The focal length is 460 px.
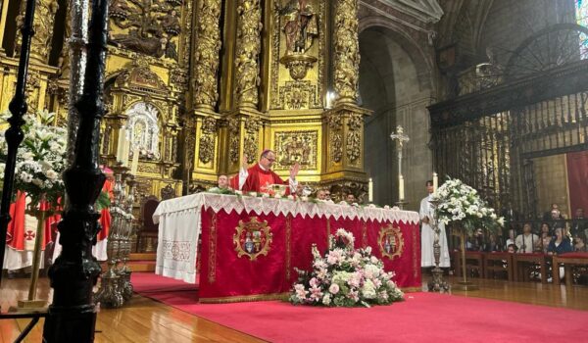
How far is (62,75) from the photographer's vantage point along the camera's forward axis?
8953mm

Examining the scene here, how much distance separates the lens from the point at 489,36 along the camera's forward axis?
58.0ft

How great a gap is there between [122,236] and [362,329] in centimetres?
282

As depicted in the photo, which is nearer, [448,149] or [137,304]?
[137,304]

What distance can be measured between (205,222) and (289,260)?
1.22 m

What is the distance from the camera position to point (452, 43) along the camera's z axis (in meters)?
16.3

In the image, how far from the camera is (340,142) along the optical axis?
32.1ft

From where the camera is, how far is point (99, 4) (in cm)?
175

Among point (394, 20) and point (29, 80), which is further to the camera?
point (394, 20)

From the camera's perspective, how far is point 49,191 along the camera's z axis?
13.5 ft

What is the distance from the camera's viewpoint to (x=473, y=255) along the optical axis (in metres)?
10.8

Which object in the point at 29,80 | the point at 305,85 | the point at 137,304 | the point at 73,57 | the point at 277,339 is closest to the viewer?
the point at 277,339

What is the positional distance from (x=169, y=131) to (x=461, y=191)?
6362 millimetres

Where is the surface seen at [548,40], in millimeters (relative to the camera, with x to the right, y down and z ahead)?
(8267, -4253, 14938)

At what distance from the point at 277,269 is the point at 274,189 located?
3.92 ft

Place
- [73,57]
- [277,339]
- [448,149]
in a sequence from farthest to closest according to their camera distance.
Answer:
1. [448,149]
2. [73,57]
3. [277,339]

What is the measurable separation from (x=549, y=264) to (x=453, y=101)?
659 centimetres

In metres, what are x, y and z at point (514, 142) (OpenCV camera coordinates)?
(6.76, -0.88, 14.06)

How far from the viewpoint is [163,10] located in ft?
35.2

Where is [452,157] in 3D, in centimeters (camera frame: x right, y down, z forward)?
(528, -47, 1533)

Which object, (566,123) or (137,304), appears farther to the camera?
(566,123)

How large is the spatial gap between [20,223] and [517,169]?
13.5 meters

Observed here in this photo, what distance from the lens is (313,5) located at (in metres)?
11.0
